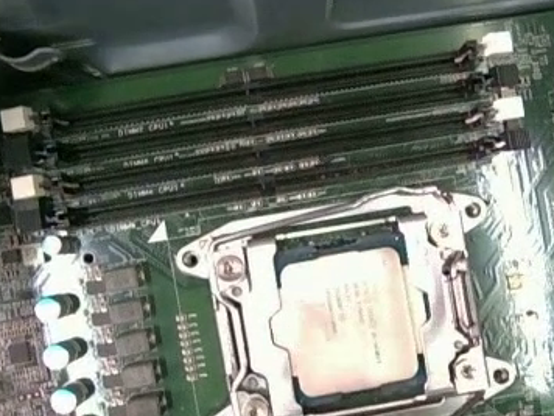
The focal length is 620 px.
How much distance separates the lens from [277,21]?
18.8 centimetres

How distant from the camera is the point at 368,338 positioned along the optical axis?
192 mm

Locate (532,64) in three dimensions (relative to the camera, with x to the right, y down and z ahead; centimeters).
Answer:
(8.7, -4.9, 20.5)

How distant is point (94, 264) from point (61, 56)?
0.211 ft

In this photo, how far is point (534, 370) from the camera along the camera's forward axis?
0.650ft

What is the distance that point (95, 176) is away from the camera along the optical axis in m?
0.20

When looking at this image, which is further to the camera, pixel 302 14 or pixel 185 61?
pixel 185 61

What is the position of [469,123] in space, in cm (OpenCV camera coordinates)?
(6.3, -2.7, 19.8)

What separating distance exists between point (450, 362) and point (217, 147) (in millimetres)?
103

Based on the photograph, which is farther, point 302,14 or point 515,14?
point 515,14

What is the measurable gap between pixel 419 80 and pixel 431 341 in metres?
0.09

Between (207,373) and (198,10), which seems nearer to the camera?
(198,10)

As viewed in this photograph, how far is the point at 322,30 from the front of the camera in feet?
0.65

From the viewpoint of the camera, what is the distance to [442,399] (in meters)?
0.20

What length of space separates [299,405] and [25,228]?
0.10m

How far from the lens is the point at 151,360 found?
19.7cm

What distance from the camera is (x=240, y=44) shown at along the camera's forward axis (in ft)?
0.66

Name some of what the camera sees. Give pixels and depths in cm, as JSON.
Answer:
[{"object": "cpu cover", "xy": [450, 307], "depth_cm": 19.4}]
